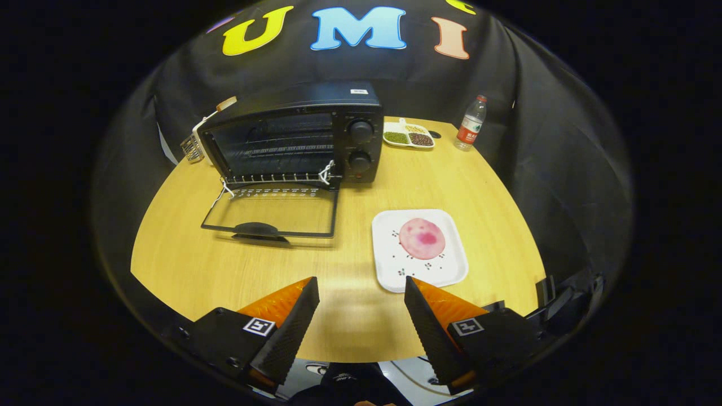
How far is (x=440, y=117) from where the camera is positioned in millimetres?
659

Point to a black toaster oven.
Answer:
(299, 132)

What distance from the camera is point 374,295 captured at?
0.733 feet

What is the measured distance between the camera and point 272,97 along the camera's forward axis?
24.7 centimetres

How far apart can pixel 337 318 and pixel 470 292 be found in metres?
0.21

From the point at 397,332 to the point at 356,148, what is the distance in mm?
321

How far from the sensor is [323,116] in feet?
0.75

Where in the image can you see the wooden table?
(186,254)

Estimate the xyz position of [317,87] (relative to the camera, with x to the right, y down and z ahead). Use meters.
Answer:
(-0.098, -0.275, 0.283)

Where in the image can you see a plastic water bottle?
(471, 123)

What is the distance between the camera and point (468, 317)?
0.07 m

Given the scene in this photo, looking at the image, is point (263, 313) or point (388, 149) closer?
point (263, 313)

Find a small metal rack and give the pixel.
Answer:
(193, 148)

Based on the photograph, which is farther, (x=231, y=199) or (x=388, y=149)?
(x=388, y=149)

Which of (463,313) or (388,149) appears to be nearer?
(463,313)

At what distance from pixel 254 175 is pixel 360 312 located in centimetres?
34.1

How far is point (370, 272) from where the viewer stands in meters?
0.25

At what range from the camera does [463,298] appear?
216 mm

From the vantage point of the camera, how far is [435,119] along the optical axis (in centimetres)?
66.9

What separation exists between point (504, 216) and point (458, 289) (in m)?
0.26

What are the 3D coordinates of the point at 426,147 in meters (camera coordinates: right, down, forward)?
(0.175, -0.192, 0.481)

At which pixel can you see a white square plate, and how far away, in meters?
(445, 265), 0.261 meters
